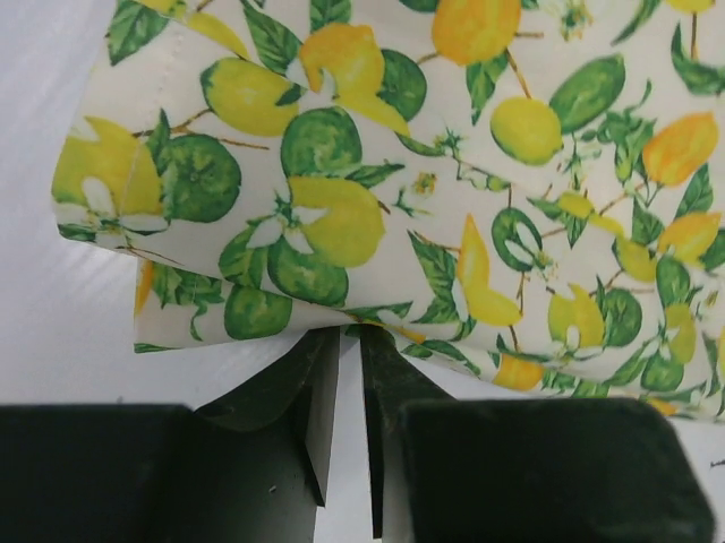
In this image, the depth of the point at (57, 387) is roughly 14 cm.
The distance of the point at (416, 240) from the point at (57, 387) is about 12 cm.
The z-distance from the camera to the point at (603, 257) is 16 cm.
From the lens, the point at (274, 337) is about 15 cm away.
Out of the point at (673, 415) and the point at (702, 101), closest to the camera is the point at (702, 101).
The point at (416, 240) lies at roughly 14 cm from the camera.
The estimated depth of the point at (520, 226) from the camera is 15 cm.
